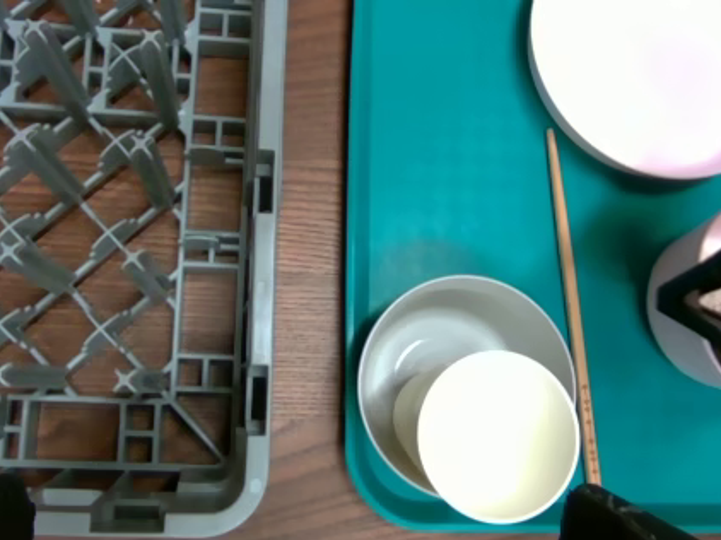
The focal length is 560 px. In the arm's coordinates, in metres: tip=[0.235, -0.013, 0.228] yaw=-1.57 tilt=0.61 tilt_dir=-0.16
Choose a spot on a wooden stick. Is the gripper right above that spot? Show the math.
Wooden stick: at (554, 147)
Where the gripper would land: (260, 440)
Offset right in the picture ≈ 0.195 m
Offset up in the picture ≈ 0.179 m
Picture right, in the arm's axes = (cos(yaw), sin(yaw)) = (cos(-1.57), sin(-1.57)) = (0.001, -1.000)
Picture up, in the arm's axes = (-sin(yaw), cos(yaw)) = (1.000, 0.001)
Move = offset right × picture right + offset up × picture up = 0.195 × (0.001, -1.000) + 0.179 × (1.000, 0.001) = (0.179, -0.195) m
Target = tip + move = (0.235, -0.013) + (0.179, -0.195) = (0.414, -0.208) m
Distance to move = √(0.179² + (-0.195)²) = 0.265 m
Lined up (within 0.02 m)? 0.265 ≥ 0.02, so no
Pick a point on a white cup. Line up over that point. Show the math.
White cup: at (486, 419)
Where the gripper would land: (260, 440)
Offset right in the picture ≈ 0.102 m
Offset up in the picture ≈ 0.007 m
Picture right, in the arm's axes = (cos(yaw), sin(yaw)) = (cos(-1.57), sin(-1.57)) = (0.001, -1.000)
Picture up, in the arm's axes = (-sin(yaw), cos(yaw)) = (1.000, 0.001)
Move = offset right × picture right + offset up × picture up = 0.102 × (0.001, -1.000) + 0.007 × (1.000, 0.001) = (0.007, -0.102) m
Target = tip + move = (0.235, -0.013) + (0.007, -0.102) = (0.242, -0.115) m
Distance to move = √(0.007² + (-0.102)²) = 0.102 m
Already lined up (within 0.02 m)? 0.102 ≥ 0.02, so no
